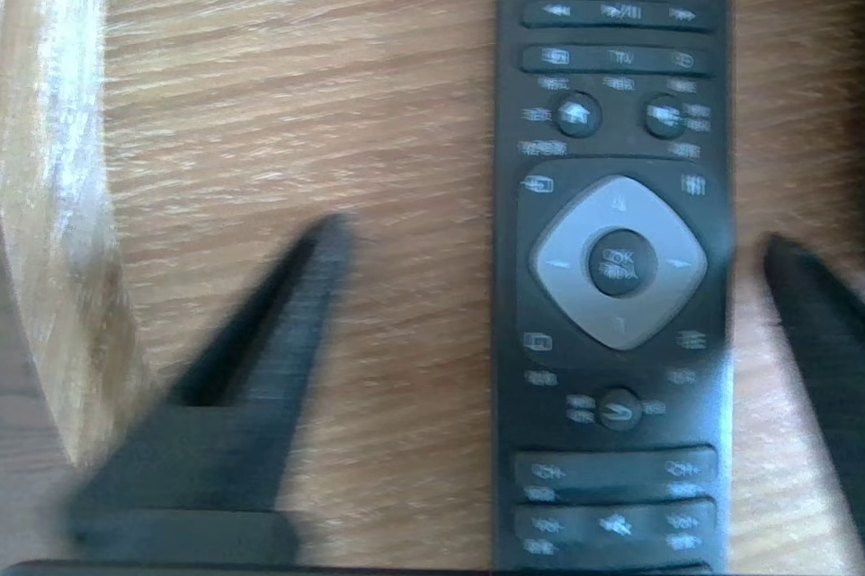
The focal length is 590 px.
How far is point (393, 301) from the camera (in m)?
0.149
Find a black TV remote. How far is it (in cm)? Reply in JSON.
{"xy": [610, 156], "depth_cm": 11.7}
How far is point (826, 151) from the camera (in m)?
0.141
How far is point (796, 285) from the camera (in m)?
0.109
